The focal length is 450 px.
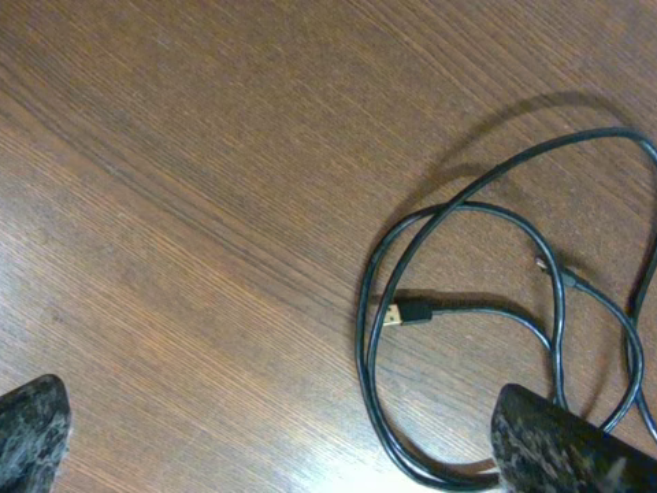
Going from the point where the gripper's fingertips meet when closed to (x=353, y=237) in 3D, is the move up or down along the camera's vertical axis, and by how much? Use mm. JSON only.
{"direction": "up", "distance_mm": 40}

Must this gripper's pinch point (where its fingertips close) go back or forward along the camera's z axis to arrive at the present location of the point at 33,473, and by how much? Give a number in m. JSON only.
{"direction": "back", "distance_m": 0.018}

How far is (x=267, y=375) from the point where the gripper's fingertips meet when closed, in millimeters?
203

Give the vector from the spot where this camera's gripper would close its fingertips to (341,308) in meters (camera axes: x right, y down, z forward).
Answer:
(0.017, 0.006, 0.194)

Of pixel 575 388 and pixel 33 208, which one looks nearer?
pixel 33 208

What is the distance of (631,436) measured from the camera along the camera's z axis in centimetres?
32.6

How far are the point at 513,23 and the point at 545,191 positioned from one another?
0.344ft

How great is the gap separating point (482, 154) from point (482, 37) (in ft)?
0.230

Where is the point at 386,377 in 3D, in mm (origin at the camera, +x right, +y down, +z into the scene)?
(38, 87, 299)

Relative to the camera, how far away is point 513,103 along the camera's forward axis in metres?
0.286

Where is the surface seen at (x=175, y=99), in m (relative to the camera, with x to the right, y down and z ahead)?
(-0.092, -0.089, 0.260)

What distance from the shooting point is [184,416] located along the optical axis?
0.285m

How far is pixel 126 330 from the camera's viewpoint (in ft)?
0.897

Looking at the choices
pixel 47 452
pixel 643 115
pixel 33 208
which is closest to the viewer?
pixel 47 452

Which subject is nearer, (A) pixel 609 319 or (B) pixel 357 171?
(B) pixel 357 171

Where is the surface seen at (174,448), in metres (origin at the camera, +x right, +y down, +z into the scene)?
(-0.103, 0.135, 0.287)

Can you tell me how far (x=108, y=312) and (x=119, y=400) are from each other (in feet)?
0.194

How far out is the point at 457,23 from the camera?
276mm

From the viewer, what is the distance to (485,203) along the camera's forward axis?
0.961 ft

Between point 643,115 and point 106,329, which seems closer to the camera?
point 106,329

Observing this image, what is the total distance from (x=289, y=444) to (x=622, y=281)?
0.247m

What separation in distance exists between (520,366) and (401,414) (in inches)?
3.40

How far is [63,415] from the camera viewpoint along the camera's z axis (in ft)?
0.288

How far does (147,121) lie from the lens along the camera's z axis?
10.22 inches

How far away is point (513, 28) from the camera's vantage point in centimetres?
28.0

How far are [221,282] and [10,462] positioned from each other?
0.208 metres

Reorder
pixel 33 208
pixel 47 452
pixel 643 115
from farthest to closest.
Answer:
pixel 643 115, pixel 33 208, pixel 47 452
